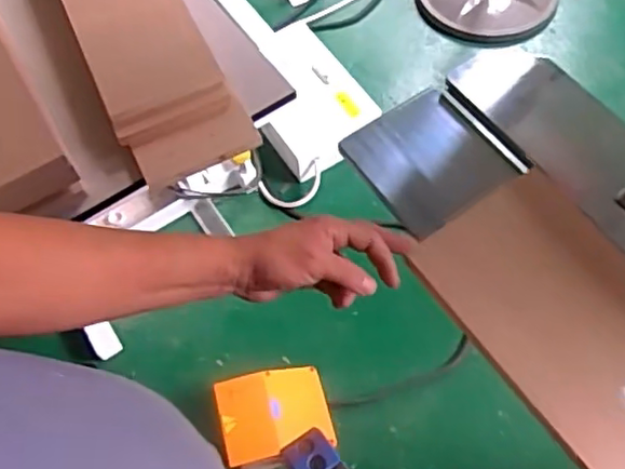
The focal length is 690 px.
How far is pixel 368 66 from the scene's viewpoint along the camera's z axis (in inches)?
78.39

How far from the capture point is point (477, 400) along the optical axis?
1.50 metres

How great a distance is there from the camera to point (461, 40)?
197.1 cm

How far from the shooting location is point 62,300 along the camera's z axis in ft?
1.65

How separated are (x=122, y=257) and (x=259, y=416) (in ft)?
3.17

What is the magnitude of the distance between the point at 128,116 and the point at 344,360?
0.86 meters

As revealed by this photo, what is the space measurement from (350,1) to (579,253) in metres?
1.58

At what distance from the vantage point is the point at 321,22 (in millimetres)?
2034

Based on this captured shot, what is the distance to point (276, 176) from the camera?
1751 millimetres

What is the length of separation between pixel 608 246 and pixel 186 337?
1.16m

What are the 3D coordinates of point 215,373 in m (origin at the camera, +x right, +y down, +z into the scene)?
(-0.223, 0.319, 1.585)

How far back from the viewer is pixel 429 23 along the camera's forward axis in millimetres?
2034

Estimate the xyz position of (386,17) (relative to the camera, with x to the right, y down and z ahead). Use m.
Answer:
(0.224, -0.652, 2.052)

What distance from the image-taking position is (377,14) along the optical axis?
2054mm

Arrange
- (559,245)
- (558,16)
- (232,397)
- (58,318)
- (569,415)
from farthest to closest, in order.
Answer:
(558,16) → (232,397) → (559,245) → (569,415) → (58,318)

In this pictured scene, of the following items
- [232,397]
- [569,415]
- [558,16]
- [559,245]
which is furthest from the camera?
[558,16]

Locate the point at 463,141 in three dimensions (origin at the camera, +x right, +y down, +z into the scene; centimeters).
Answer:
(16.2, -10.0, 73.6)

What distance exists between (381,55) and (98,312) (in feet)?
5.34

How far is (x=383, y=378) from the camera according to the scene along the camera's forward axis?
1.57 meters

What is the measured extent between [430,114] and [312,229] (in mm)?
244

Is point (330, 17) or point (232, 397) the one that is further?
point (330, 17)

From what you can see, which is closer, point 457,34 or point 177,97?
point 177,97
